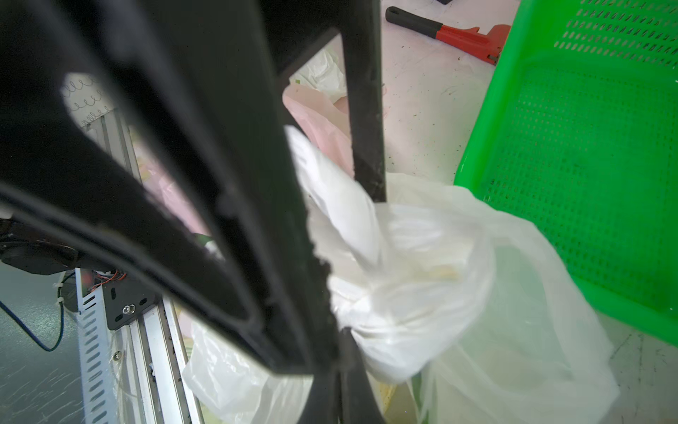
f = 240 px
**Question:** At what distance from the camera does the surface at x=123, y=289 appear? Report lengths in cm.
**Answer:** Around 33.1 cm

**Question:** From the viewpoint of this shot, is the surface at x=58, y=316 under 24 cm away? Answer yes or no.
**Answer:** No

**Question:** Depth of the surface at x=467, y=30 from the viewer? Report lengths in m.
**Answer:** Around 0.376 m

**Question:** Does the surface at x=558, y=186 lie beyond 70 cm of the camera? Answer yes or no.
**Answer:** No

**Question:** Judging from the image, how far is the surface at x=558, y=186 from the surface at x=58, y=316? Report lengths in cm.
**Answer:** Around 68.0 cm

